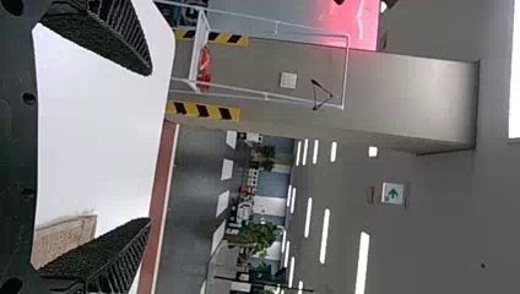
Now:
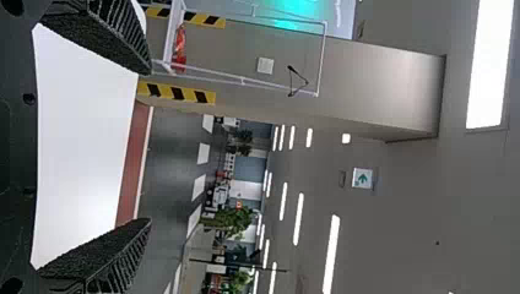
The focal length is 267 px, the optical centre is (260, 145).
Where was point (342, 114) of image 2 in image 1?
[369, 127]
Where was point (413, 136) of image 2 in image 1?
[447, 148]
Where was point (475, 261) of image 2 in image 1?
out of view
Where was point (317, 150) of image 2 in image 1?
[342, 164]
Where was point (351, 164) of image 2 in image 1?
[380, 179]
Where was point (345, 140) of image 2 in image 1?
[372, 153]
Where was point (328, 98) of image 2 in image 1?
[354, 111]
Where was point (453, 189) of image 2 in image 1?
[497, 204]
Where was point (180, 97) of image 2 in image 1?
[205, 114]
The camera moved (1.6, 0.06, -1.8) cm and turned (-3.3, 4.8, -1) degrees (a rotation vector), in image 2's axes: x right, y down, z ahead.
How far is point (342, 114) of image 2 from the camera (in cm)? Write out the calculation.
Same point in image 1: (369, 127)
Lens distortion: small
Corrected for the turn = (369, 127) rotated by (3.3, -4.8, 1) degrees = (345, 114)
Parallax in x = 345 - 342 = 3 px, too small to triangulate
Depth by eye ~ 218.5 cm
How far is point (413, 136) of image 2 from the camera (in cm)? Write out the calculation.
Same point in image 1: (447, 148)
Lens distortion: small
Corrected for the turn = (447, 148) rotated by (3.3, -4.8, 1) degrees = (416, 136)
Parallax in x = 416 - 413 = 3 px, too small to triangulate
Depth by eye ~ 243.1 cm
